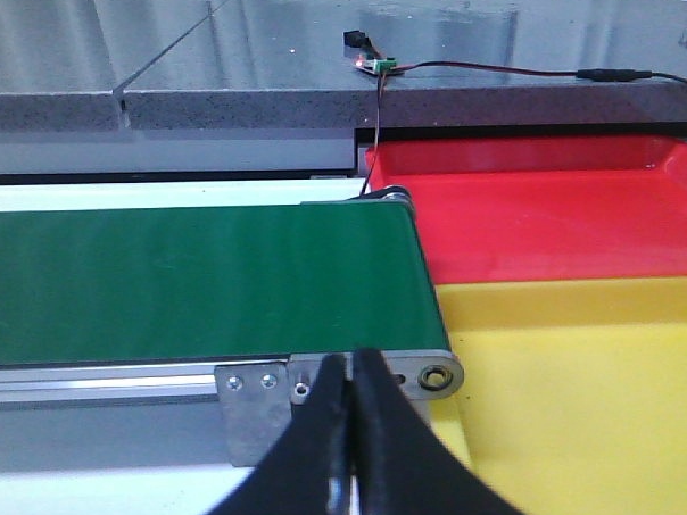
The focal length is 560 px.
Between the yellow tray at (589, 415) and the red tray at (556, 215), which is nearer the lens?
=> the yellow tray
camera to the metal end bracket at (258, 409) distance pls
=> roughly 268 millimetres
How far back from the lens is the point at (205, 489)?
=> roughly 282 millimetres
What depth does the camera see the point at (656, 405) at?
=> roughly 319 millimetres
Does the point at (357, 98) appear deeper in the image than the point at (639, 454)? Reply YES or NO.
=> YES
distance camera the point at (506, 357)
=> roughly 353 millimetres
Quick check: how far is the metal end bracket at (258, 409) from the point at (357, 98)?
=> roughly 349 millimetres
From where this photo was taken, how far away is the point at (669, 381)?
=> roughly 334 millimetres
